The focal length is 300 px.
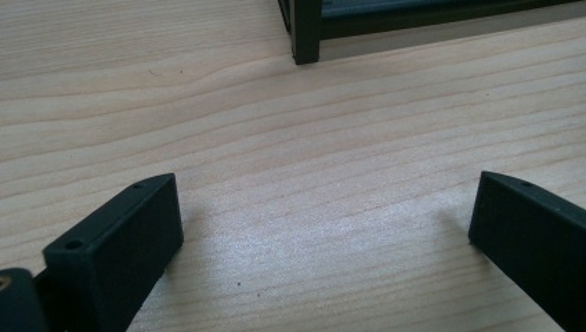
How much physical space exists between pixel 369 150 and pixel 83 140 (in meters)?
0.090

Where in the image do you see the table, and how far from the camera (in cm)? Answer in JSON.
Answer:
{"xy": [277, 139], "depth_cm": 9.4}

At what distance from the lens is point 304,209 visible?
8.4 cm

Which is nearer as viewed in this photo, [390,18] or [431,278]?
[431,278]

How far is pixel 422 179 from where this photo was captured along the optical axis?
88mm

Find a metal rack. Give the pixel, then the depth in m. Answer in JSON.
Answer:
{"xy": [306, 35], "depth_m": 0.096}

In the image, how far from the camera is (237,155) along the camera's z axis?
3.61 inches

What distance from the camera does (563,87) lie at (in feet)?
0.339

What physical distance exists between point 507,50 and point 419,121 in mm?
51

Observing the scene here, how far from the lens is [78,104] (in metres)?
0.101

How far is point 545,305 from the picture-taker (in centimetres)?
5.6

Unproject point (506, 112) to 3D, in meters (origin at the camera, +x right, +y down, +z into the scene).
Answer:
(0.070, -0.018, 0.098)

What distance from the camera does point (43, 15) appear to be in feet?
0.402

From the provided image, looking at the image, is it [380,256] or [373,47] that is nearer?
[380,256]

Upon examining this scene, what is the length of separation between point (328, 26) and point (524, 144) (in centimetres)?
7.2

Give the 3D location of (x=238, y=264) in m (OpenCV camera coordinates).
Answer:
(-0.014, 0.025, 0.077)

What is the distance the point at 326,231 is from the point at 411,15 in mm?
80

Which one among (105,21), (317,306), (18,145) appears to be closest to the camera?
(317,306)

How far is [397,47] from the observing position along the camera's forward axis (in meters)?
0.112
